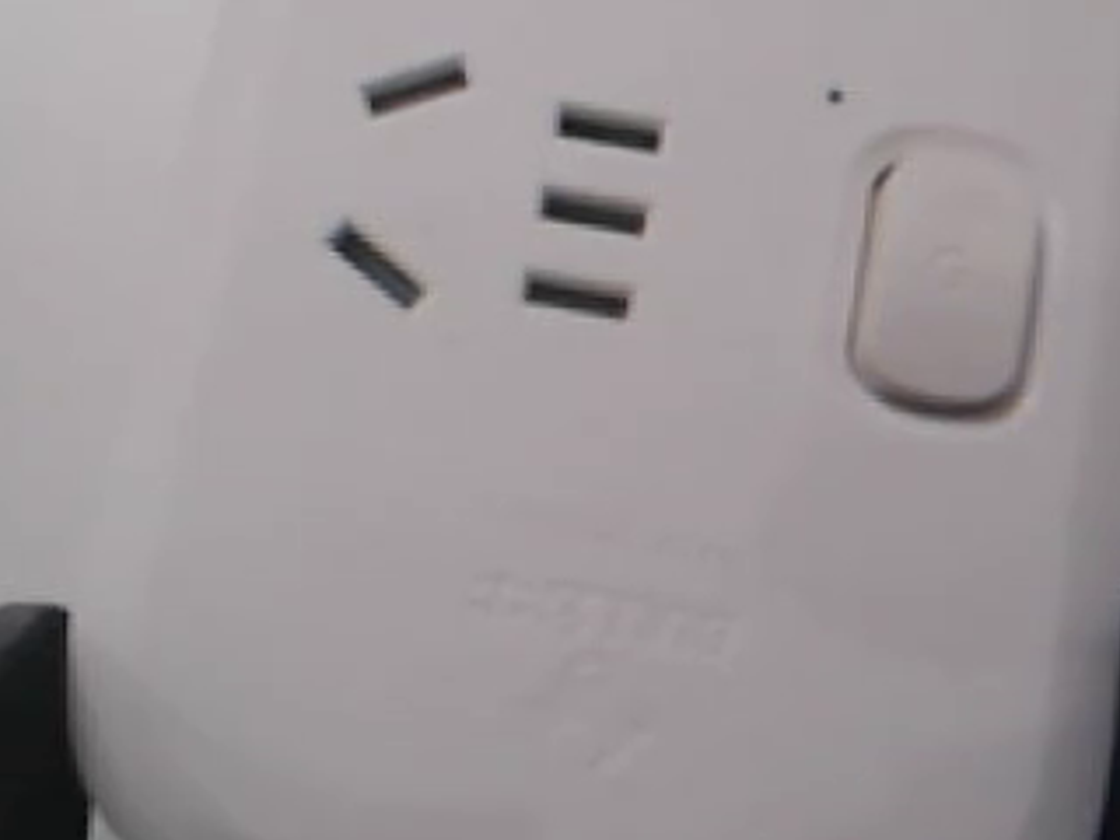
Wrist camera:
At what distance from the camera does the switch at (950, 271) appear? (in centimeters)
Roughly 11.6 centimetres.
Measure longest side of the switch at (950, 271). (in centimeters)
Roughly 1.9 centimetres.
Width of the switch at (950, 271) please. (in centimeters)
Roughly 1.2 centimetres.
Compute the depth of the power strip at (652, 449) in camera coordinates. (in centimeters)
Roughly 11.2 centimetres.
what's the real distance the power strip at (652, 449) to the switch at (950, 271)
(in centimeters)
Roughly 2.4 centimetres.
